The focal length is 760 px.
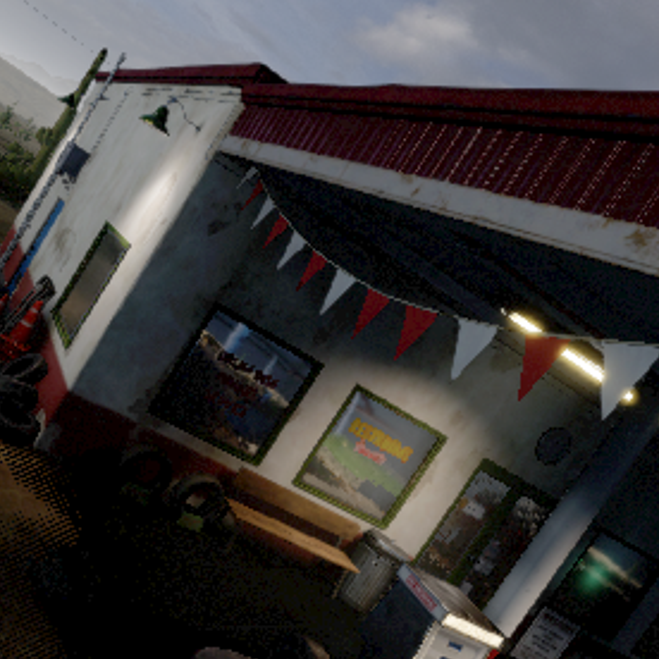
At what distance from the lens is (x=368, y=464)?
35.2ft

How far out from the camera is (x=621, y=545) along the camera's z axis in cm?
1336

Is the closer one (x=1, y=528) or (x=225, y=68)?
(x=1, y=528)

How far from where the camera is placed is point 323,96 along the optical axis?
6.58 metres

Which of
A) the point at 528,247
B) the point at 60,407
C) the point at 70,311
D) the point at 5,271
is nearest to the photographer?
the point at 528,247

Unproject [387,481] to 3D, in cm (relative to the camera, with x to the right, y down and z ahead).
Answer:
(70, 207, 1096)

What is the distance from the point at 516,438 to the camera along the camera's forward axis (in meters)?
11.6

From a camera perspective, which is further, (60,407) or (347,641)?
(347,641)

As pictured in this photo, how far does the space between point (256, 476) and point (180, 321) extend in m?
2.32

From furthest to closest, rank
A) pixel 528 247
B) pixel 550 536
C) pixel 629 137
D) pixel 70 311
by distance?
1. pixel 70 311
2. pixel 550 536
3. pixel 528 247
4. pixel 629 137

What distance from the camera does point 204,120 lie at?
9258 millimetres

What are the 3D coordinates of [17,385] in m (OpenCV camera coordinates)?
(-3.67, 0.66, 8.48)

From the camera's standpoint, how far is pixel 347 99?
6193 millimetres

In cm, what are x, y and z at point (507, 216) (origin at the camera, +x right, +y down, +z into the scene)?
(89, -61, 424)

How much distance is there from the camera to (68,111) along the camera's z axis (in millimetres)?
46918

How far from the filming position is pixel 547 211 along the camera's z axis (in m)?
4.04

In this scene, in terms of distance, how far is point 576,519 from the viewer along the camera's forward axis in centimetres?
696

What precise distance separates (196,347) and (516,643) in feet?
24.7

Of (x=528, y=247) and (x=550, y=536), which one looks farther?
(x=550, y=536)

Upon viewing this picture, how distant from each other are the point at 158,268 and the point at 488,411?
5.23 m

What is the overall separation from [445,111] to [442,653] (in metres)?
4.10

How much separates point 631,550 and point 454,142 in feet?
34.3

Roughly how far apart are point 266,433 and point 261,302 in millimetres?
1790
